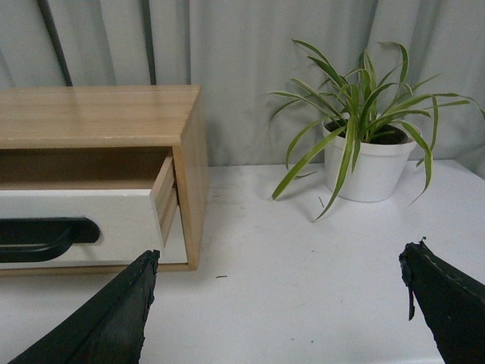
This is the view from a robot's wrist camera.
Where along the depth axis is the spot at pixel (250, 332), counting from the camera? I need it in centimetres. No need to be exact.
around 35 centimetres
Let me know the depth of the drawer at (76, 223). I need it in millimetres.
around 263 millimetres
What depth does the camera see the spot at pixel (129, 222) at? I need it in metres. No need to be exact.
around 0.27 metres
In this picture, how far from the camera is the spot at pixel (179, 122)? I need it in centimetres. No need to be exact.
around 37 centimetres
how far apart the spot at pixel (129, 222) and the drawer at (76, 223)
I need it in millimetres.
around 46 millimetres
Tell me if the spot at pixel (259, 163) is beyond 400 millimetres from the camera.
yes
